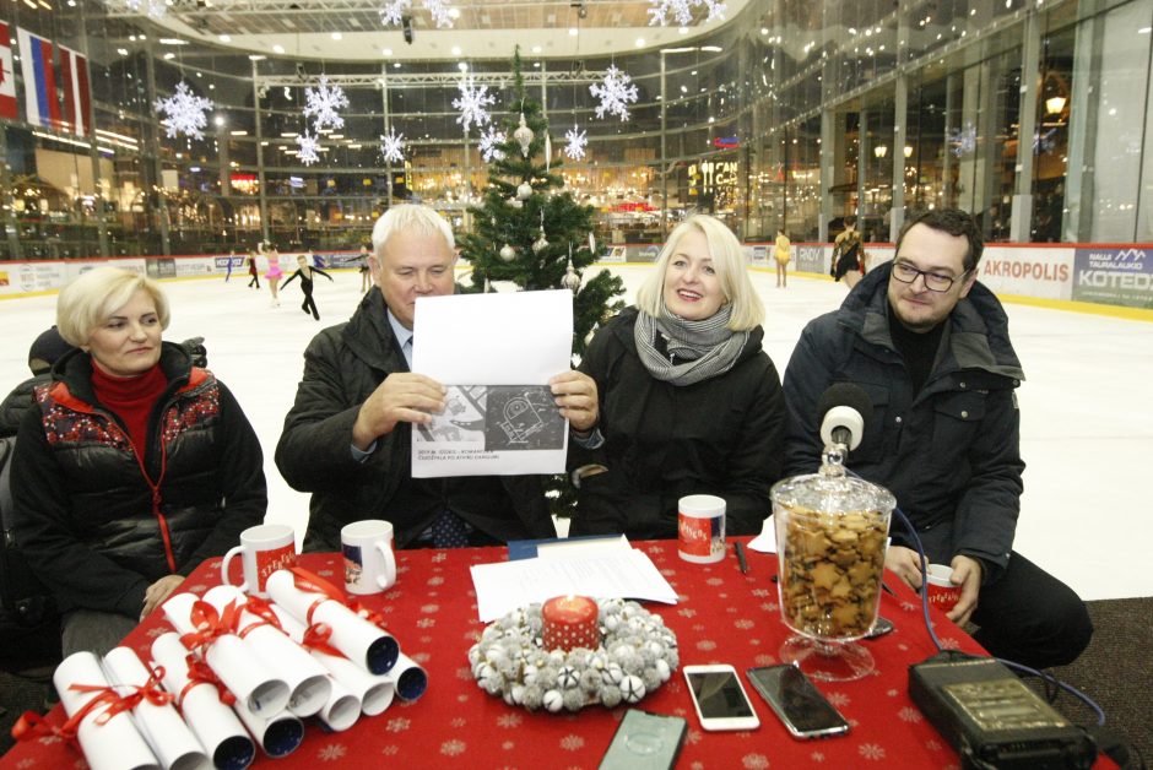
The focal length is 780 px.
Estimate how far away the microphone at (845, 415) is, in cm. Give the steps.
Edge pixels: (850, 382), (850, 451)
Real size across the view ~ 9.4 cm
Size in pixels = 451 - 382 = 69 px
Depth = focal length * real size / size in pixels = 780 * 9.4 / 69 = 106.3 cm
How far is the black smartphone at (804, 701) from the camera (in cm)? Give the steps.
Edge pixels: (747, 672), (849, 730)
Real size across the view ~ 14.2 cm
Size in pixels = sqrt((849 - 747)**2 + (730 - 672)**2) = 117 px
Depth = focal length * real size / size in pixels = 780 * 14.2 / 117 = 94.7 cm
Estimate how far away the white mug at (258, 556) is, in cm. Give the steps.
Edge pixels: (222, 560), (296, 560)
Real size across the view ~ 11.9 cm
Size in pixels = 296 - 222 = 74 px
Depth = focal length * real size / size in pixels = 780 * 11.9 / 74 = 125.4 cm
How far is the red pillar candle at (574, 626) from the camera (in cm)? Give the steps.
Edge pixels: (541, 624), (599, 624)
Real size across the view ~ 7.2 cm
Size in pixels = 599 - 541 = 58 px
Depth = focal length * real size / size in pixels = 780 * 7.2 / 58 = 96.8 cm
